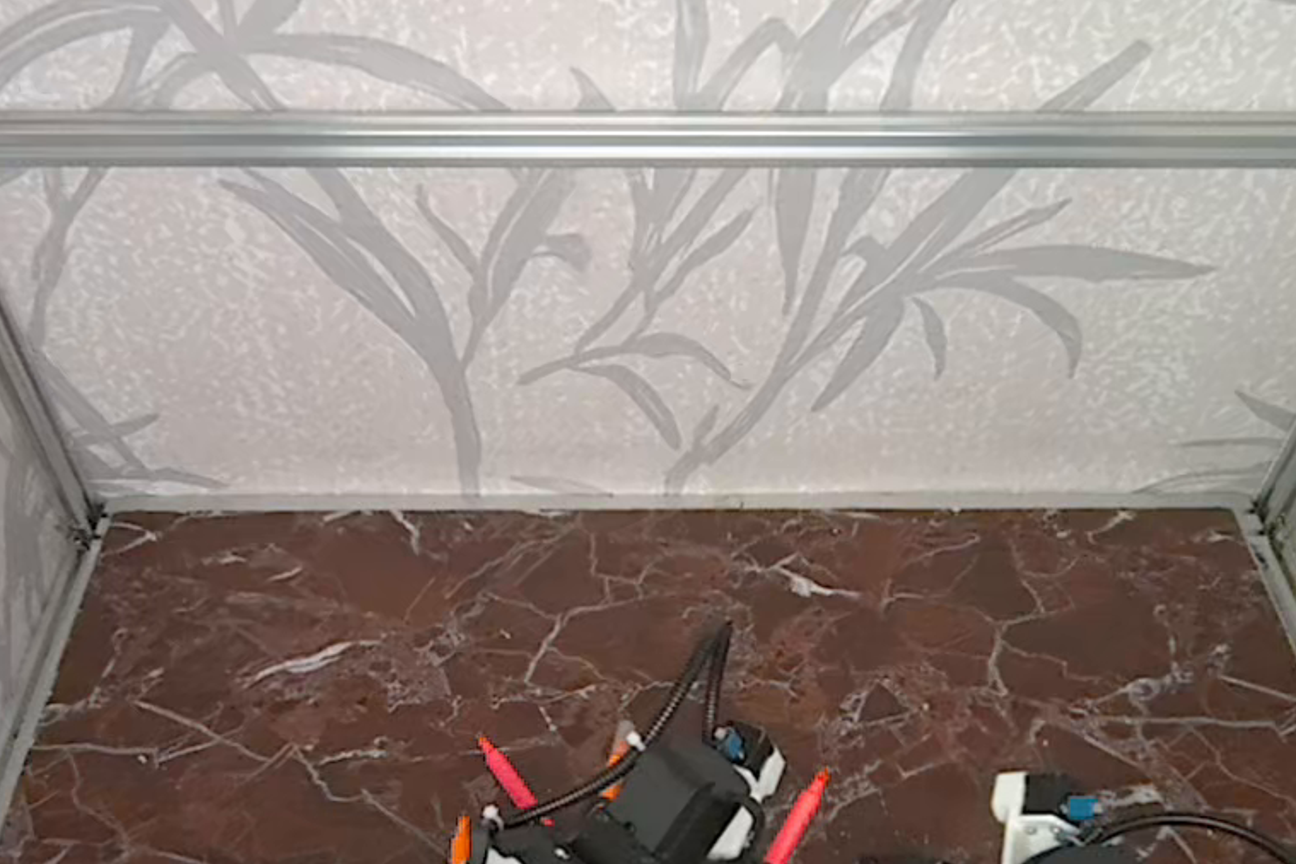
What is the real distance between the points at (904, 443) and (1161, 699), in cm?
34.2
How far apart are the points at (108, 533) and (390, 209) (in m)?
0.448
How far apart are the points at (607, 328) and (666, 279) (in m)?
0.073
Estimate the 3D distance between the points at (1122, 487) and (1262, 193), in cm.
33.3
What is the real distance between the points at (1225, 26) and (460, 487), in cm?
76.3
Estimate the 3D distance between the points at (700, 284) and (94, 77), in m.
0.503
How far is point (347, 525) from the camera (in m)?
1.230
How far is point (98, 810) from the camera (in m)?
1.020
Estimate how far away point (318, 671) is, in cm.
111.2
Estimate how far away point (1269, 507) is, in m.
1.265
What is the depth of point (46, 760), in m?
1.053
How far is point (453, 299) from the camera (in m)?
1.107
